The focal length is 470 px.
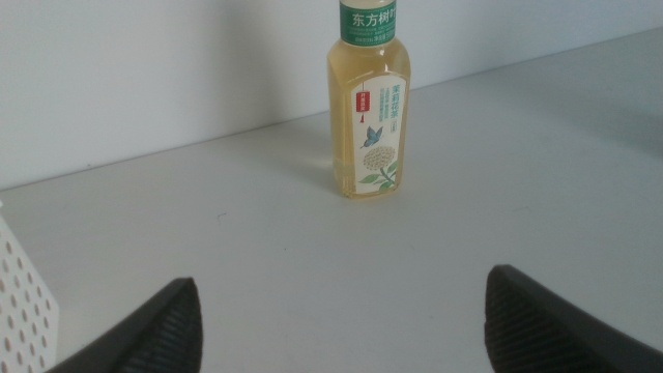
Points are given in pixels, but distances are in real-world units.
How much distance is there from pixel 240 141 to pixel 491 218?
264 mm

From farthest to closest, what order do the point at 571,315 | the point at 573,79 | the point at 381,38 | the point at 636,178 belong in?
the point at 573,79, the point at 636,178, the point at 381,38, the point at 571,315

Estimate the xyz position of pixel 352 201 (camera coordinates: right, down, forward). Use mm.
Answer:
(15, 11, 426)

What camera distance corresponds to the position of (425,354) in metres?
0.317

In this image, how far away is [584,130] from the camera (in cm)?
48.1

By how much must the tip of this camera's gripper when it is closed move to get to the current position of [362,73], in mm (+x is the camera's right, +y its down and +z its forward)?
(14, -111, 215)

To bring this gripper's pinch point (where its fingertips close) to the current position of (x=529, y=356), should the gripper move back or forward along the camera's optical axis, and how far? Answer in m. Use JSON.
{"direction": "back", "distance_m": 0.022}

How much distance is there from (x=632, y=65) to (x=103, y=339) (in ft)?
2.109

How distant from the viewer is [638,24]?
0.608 meters

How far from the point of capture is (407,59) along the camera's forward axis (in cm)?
35.0

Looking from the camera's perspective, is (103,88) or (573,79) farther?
(573,79)

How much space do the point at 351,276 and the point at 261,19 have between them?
0.251 metres

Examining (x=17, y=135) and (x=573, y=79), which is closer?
(x=17, y=135)

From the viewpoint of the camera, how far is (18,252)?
320mm

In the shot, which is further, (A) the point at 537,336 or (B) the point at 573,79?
(B) the point at 573,79

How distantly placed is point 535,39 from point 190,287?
56.7 cm

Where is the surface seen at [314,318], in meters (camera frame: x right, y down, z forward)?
(-0.016, 0.094, 0.341)

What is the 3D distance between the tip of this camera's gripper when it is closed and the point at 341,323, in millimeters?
228

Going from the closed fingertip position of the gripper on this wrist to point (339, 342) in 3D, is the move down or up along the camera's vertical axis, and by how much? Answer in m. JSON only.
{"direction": "down", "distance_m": 0.078}

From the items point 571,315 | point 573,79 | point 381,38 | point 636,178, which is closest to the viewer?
point 571,315

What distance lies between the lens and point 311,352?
32.2 centimetres

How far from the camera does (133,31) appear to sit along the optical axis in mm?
410

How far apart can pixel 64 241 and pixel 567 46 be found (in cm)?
59.9

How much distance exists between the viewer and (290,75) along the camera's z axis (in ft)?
1.608

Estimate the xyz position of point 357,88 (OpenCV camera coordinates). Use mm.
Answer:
(15, -73, 339)

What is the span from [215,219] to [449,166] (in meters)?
0.224

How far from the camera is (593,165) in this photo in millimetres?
444
